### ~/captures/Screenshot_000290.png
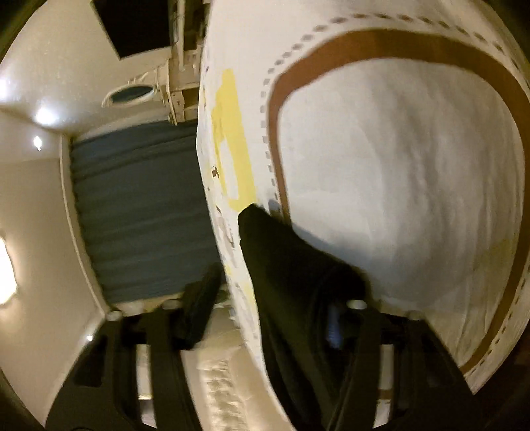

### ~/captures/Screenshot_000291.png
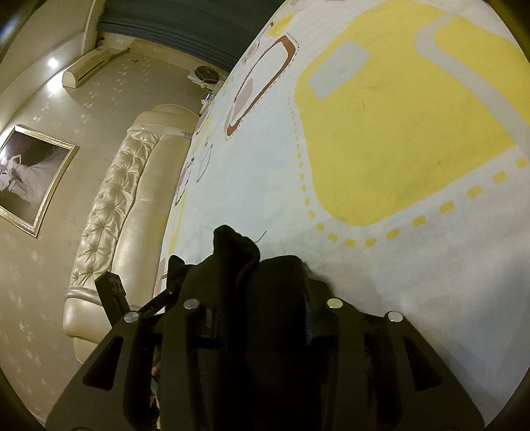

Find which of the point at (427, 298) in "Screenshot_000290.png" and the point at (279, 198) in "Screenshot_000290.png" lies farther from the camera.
The more distant is the point at (279, 198) in "Screenshot_000290.png".

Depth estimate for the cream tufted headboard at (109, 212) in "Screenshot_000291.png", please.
97 cm.

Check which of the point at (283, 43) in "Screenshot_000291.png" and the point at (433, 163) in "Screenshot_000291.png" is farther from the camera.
Farther: the point at (283, 43) in "Screenshot_000291.png"

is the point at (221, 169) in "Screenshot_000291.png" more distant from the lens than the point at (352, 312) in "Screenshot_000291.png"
Yes.

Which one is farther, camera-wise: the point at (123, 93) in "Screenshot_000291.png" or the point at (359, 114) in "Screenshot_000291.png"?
The point at (123, 93) in "Screenshot_000291.png".

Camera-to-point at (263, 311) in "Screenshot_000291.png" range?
Close to 9 cm.

